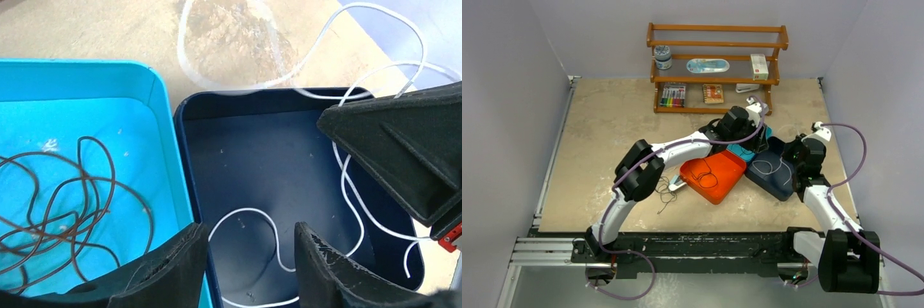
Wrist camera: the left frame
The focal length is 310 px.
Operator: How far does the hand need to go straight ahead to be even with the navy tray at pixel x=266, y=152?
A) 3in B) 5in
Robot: B
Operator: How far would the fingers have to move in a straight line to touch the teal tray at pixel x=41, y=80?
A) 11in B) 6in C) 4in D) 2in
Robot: B
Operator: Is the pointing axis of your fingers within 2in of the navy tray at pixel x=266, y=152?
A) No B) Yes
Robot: A
